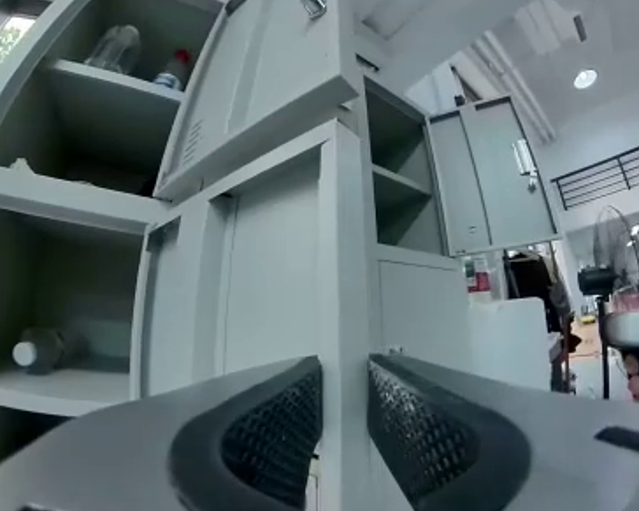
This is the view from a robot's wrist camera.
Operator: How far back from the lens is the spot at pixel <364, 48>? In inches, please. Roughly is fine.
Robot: ~50 inches
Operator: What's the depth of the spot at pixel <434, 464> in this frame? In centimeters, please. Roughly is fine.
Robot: ~7 centimeters
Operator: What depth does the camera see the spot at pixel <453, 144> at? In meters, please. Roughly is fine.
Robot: ~0.62 meters
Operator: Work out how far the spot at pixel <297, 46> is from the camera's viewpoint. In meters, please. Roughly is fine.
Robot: ~0.19 meters
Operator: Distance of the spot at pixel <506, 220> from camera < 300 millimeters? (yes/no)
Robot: no
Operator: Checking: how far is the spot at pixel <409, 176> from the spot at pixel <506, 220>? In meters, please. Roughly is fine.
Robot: ~0.33 meters
